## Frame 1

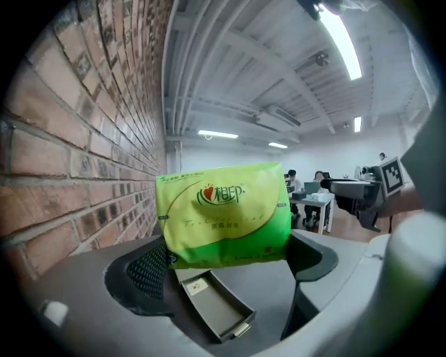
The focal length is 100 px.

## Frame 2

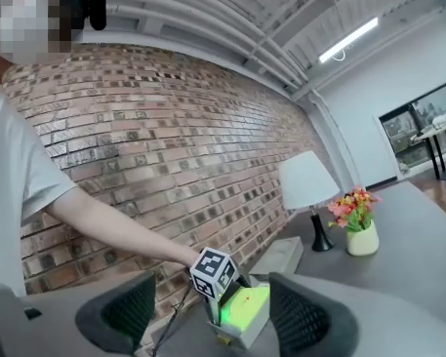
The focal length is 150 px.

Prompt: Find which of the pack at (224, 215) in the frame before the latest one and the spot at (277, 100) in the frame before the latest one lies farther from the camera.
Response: Of the pack at (224, 215) in the frame before the latest one and the spot at (277, 100) in the frame before the latest one, the one farther from the camera is the spot at (277, 100) in the frame before the latest one.

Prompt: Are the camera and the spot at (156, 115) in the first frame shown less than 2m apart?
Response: yes

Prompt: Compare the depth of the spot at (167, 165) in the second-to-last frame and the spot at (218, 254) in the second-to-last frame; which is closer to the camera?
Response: Comparing the spot at (167, 165) in the second-to-last frame with the spot at (218, 254) in the second-to-last frame, the nearer to the camera is the spot at (218, 254) in the second-to-last frame.

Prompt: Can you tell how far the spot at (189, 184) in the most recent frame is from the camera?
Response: The depth of the spot at (189, 184) in the most recent frame is 0.615m.

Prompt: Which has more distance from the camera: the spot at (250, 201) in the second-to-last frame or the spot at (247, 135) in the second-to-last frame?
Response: Of the spot at (247, 135) in the second-to-last frame and the spot at (250, 201) in the second-to-last frame, the one farther from the camera is the spot at (247, 135) in the second-to-last frame.

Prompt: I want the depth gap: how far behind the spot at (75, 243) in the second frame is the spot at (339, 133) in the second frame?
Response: The difference in camera distance, the spot at (339, 133) in the second frame minus the spot at (75, 243) in the second frame, is 2.441m.

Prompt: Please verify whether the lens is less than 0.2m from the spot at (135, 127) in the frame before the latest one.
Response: no

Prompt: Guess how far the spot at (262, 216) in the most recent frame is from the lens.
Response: The photo places the spot at (262, 216) in the most recent frame at a depth of 0.824m.

